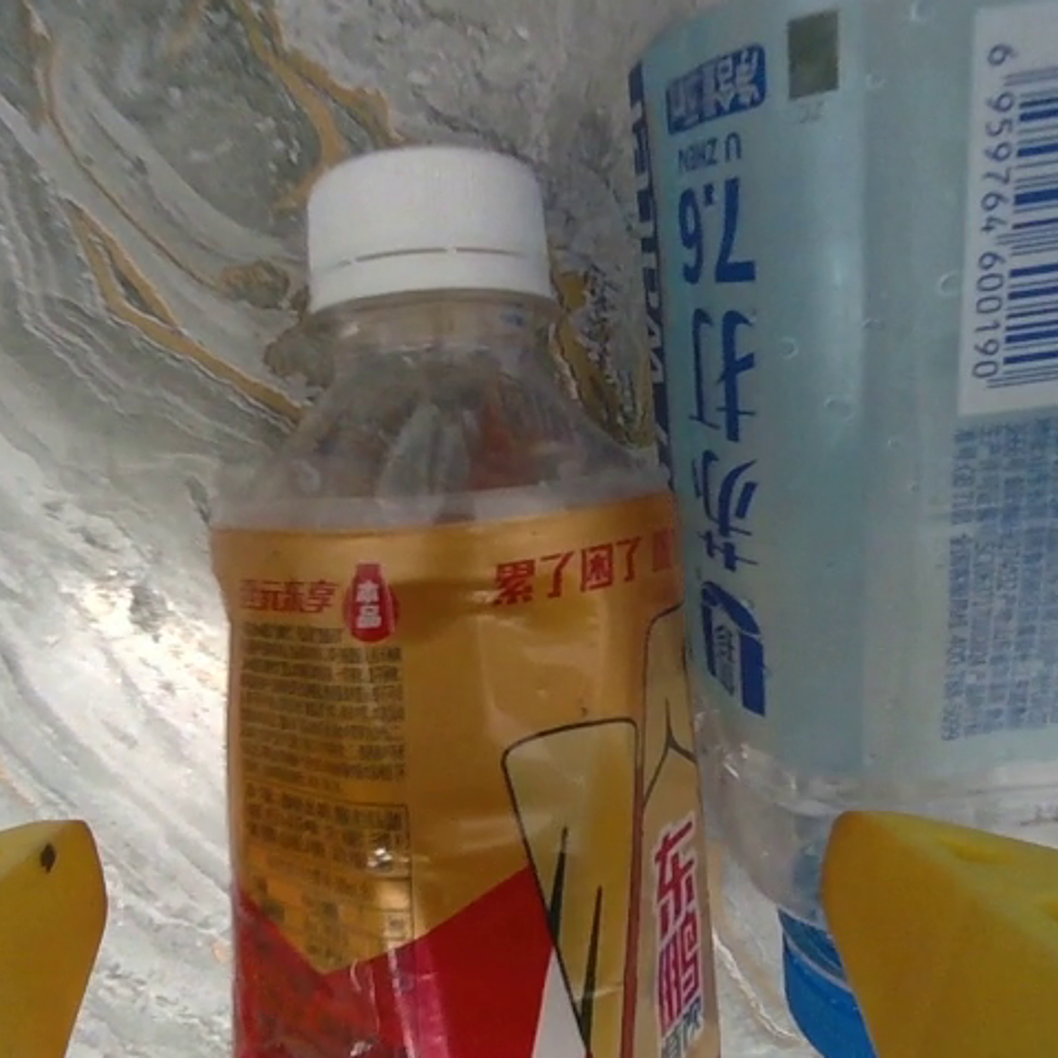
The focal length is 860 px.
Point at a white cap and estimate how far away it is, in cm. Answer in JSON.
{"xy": [408, 219], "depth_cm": 9.6}
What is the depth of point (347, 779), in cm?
8.6
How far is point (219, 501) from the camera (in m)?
0.134
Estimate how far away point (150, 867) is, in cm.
15.2
